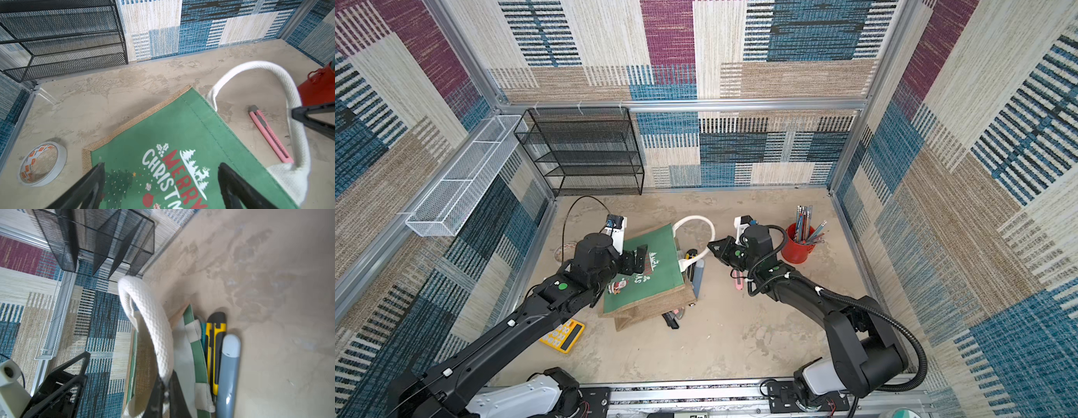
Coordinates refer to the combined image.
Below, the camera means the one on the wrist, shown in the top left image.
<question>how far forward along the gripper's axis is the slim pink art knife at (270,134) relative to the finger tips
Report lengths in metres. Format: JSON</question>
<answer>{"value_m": 0.186}</answer>
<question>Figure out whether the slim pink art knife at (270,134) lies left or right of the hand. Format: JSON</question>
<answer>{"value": "right"}</answer>
